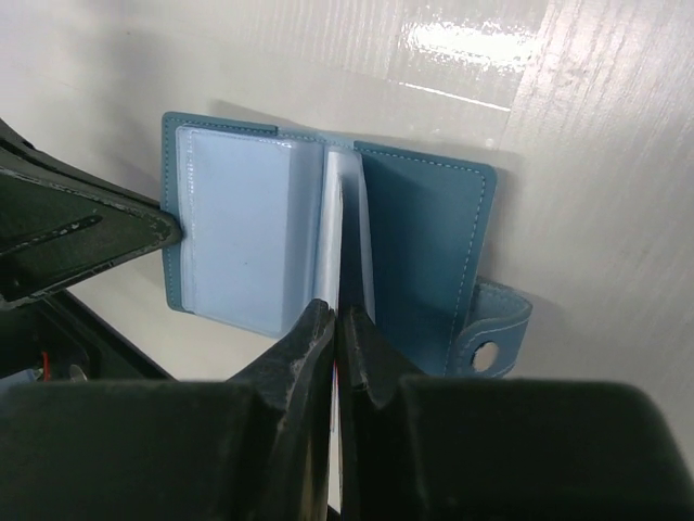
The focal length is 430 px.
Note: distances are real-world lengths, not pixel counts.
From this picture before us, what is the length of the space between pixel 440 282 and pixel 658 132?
8.1 cm

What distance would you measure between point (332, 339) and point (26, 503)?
8.4 centimetres

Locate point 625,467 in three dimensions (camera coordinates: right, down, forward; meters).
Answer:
(0.019, 0.014, 0.029)

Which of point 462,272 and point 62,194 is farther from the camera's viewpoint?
point 62,194

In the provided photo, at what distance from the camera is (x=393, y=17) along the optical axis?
153 mm

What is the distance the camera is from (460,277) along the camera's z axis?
15.4 centimetres

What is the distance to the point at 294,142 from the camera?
0.167m

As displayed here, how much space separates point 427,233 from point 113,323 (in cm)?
26.6

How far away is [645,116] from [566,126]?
0.068ft

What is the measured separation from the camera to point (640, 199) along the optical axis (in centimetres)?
12.9

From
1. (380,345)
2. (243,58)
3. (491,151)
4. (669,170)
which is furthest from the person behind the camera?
(243,58)

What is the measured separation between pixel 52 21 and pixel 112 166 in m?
0.098

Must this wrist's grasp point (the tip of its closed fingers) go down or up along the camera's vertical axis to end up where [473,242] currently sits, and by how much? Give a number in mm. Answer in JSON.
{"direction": "up", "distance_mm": 26}

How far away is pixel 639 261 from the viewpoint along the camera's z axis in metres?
0.133

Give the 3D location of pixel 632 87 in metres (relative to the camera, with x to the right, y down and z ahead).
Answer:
(0.084, -0.052, 0.123)

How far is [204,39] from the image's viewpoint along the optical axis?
20.1 centimetres

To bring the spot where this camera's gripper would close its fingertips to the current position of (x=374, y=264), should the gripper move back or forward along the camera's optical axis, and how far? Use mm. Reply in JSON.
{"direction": "forward", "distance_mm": 19}

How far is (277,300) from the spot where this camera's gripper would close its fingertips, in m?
0.056

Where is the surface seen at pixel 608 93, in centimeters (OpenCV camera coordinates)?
(7.9, -5.1, 12.7)

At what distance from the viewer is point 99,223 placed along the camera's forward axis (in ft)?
0.642

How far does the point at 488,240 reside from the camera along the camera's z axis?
6.13 inches

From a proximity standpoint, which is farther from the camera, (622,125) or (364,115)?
(364,115)

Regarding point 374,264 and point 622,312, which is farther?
point 374,264

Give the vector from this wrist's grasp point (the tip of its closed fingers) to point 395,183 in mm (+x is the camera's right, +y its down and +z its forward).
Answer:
(21, -48, 9)

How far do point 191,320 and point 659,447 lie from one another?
259 millimetres

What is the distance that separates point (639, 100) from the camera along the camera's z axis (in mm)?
123

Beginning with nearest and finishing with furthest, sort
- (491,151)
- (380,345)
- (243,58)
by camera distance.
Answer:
(380,345) → (491,151) → (243,58)
